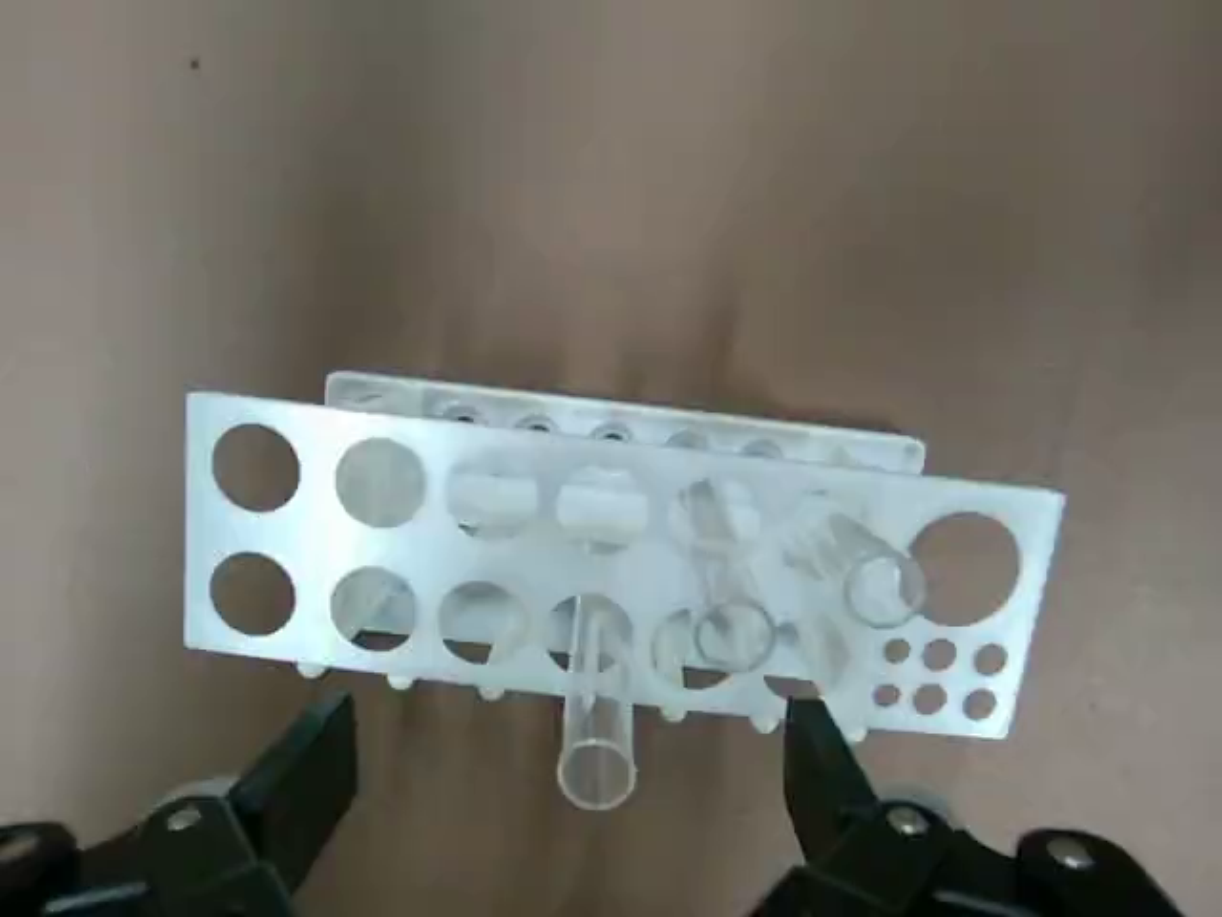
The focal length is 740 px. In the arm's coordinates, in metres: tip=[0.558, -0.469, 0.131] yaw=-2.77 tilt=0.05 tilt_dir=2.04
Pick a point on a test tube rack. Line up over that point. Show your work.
Test tube rack: at (619, 556)
Going straight down, the gripper lands at: (581, 661)
Error right in the image ≈ 0.009 m
Error up in the image ≈ 0.023 m
Image right, in the arm's axes = (cos(yaw), sin(yaw)) = (cos(-2.77), sin(-2.77)) = (-0.932, -0.363)
Image up, in the arm's axes = (-sin(yaw), cos(yaw)) = (0.363, -0.932)
Move = error right × image right + error up × image up = 0.009 × (-0.932, -0.363) + 0.023 × (0.363, -0.932) = (0.000, -0.025) m
Target = tip + move = (0.558, -0.469) + (0.000, -0.025) = (0.558, -0.494) m
Length of the move = √(0.000² + (-0.025)²) = 0.025 m
Lined up already (within 0.02 m)? 0.025 ≥ 0.02, so no
